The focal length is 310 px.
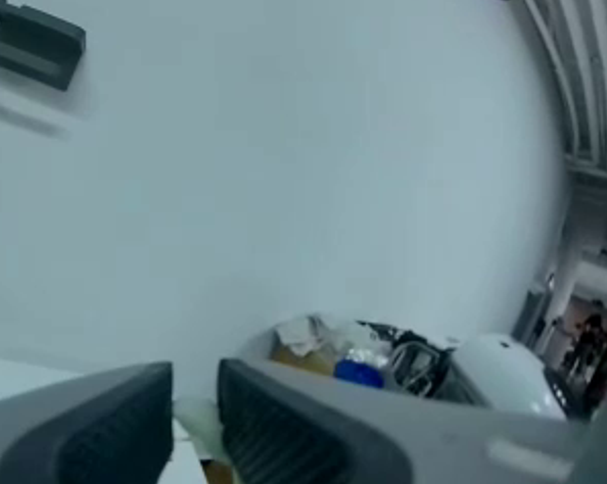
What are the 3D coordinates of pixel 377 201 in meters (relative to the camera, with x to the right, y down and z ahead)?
(0.222, -0.119, 0.963)

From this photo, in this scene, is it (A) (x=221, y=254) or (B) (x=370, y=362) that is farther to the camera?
(B) (x=370, y=362)

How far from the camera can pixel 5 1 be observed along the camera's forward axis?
22.9 cm

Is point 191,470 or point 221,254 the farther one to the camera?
point 221,254

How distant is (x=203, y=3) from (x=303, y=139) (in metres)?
0.384

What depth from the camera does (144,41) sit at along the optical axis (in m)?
0.453

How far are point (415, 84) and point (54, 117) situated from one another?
3.302 feet

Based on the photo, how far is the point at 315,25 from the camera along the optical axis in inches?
26.32

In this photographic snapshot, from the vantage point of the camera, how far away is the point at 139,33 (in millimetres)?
442

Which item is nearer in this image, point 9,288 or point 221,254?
point 9,288

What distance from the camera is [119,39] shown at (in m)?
0.423

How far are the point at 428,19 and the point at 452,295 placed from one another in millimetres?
1146

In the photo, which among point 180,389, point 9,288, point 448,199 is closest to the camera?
point 9,288

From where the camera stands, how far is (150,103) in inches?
19.58

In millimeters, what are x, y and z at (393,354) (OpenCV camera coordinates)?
(228, 273, 783)

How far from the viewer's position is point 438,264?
131.7 cm

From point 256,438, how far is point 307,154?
720 millimetres

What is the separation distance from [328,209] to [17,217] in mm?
738

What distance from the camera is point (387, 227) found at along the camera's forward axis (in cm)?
103.0

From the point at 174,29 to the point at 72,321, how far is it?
65.9 cm

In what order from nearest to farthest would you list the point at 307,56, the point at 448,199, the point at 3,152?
the point at 3,152
the point at 307,56
the point at 448,199

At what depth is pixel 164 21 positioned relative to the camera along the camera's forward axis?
46.2 cm

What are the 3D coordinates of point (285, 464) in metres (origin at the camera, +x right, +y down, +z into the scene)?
(-0.001, 0.064, 0.082)
